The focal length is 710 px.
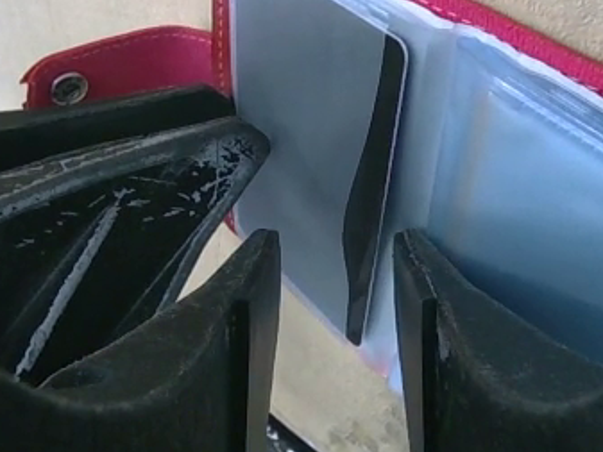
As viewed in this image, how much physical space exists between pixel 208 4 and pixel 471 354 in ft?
0.426

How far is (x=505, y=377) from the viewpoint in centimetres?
7.4

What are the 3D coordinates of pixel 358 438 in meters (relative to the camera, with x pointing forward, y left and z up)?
(0.218, -0.018, -0.064)

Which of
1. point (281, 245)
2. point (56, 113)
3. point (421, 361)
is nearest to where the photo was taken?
point (421, 361)

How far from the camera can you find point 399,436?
0.198m

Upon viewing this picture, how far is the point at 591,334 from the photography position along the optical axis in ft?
0.376

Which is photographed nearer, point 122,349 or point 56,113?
point 122,349

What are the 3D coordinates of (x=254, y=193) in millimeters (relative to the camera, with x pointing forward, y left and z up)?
(189, 12, 9)

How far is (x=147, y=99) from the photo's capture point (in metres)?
0.169

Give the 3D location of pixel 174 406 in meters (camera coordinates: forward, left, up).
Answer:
(0.062, 0.011, -0.015)

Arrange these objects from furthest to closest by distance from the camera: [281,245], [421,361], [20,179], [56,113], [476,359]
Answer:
[281,245] → [56,113] → [20,179] → [421,361] → [476,359]

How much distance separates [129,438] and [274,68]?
119 millimetres

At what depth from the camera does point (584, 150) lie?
0.332 ft

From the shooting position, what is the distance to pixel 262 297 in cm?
11.5

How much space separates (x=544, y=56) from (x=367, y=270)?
0.074m

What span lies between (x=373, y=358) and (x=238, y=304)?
0.089m

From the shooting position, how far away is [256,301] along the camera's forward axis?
110 mm

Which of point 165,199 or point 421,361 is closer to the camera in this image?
point 421,361

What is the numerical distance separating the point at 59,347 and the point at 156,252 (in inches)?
1.10

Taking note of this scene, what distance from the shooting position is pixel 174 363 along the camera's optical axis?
3.21 inches

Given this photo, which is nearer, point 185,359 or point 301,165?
point 185,359

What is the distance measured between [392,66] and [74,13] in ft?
0.571

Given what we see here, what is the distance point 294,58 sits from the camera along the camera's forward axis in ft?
0.489
